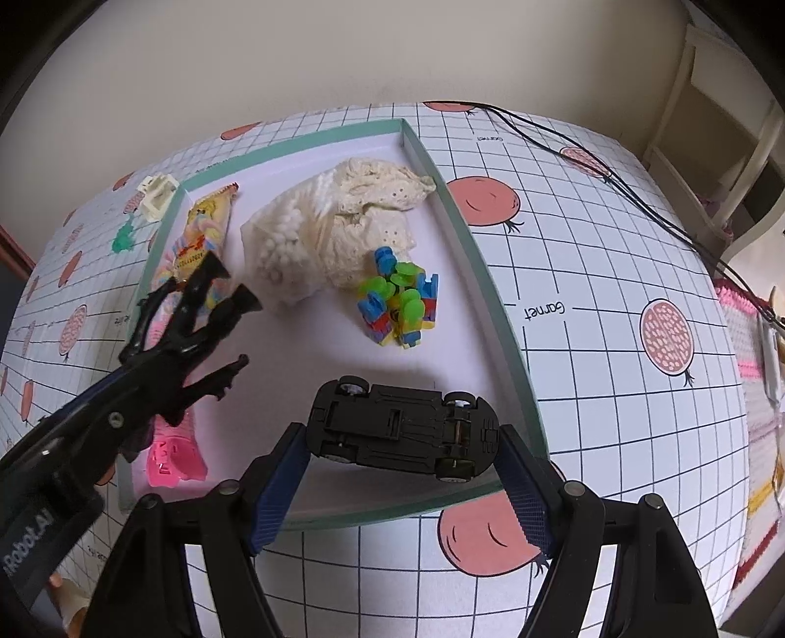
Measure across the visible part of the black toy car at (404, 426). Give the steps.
True span ~ 3.2 cm
Edge pixels: (397, 471), (410, 388)
Apparent span = sqrt((410 - 397)**2 + (471 - 388)**2) = 84 px
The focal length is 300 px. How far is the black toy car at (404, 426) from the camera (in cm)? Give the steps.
Depth = focal length * true span / apparent span = 300 * 3.2 / 84 = 11.4 cm
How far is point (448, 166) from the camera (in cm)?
22.7
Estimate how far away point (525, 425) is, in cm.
12.5
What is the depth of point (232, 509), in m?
0.064
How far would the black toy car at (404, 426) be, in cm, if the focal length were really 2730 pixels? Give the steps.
Depth = focal length * true span / apparent span = 2730 * 3.2 / 84 = 104.0 cm
